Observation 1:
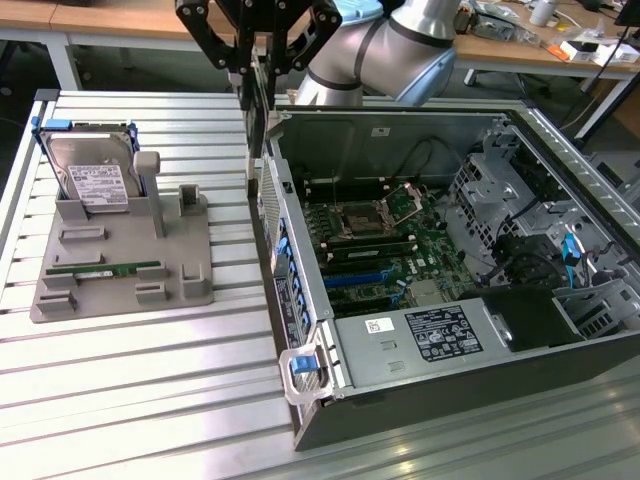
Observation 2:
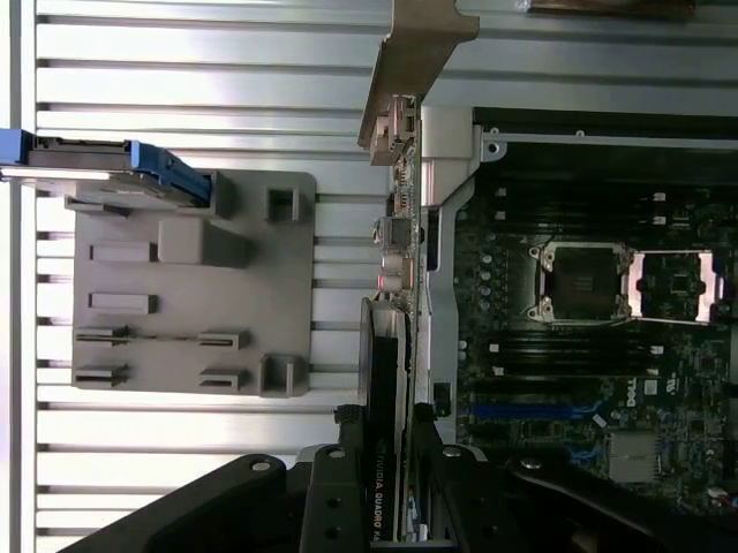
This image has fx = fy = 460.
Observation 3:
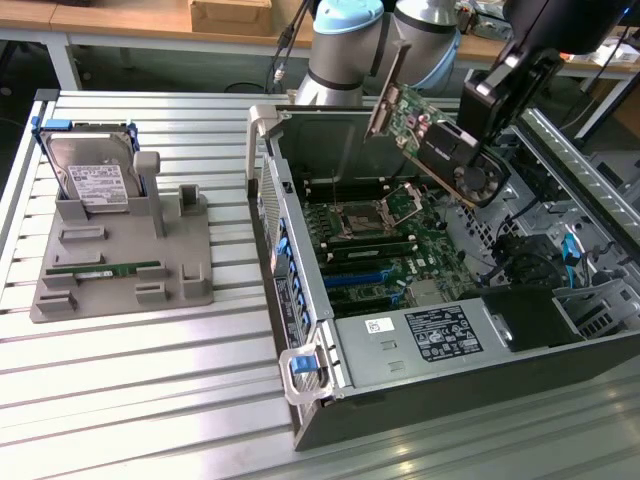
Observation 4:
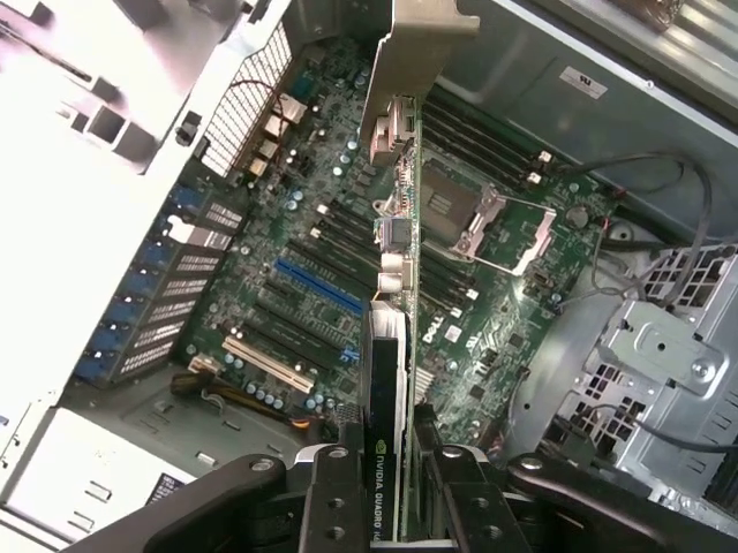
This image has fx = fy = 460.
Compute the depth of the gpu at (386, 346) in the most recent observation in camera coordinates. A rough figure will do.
13 cm.
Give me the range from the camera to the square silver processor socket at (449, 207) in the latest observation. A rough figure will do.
40 cm.
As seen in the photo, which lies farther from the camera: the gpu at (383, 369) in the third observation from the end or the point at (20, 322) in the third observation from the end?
The point at (20, 322) in the third observation from the end.
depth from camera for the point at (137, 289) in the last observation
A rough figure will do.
28 cm.
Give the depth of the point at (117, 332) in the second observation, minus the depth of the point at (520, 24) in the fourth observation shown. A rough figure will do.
13 cm.
